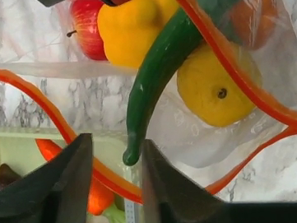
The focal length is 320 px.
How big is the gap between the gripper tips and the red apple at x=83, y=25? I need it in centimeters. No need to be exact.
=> 20
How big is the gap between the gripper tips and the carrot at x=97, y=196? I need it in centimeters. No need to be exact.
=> 28
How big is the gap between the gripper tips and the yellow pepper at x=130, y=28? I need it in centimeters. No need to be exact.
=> 13
